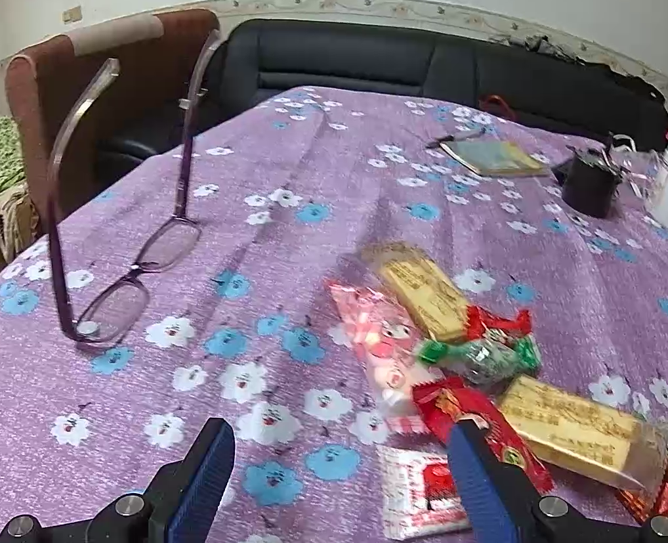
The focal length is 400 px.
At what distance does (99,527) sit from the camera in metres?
0.06

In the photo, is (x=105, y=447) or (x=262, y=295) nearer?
(x=105, y=447)

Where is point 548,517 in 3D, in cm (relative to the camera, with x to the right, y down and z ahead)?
(4.4, 4.9, 6.3)

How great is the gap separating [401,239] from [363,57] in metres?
1.29

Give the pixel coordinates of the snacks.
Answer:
(485, 383)

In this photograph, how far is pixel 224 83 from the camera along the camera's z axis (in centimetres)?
143.8

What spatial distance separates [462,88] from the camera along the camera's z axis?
1.25 m

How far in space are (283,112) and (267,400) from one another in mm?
444

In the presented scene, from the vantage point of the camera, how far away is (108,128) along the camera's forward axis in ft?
3.79

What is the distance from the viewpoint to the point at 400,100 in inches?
24.08

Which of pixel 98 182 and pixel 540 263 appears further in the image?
pixel 98 182

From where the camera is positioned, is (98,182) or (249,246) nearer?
(249,246)

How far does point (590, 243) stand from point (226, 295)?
294 millimetres

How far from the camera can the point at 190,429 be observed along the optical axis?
0.16m

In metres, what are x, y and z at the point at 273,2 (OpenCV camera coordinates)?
(-0.265, -1.192, 1.473)

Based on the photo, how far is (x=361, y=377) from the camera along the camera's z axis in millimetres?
187

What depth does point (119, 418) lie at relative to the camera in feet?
0.51

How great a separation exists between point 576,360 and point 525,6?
162.5 centimetres
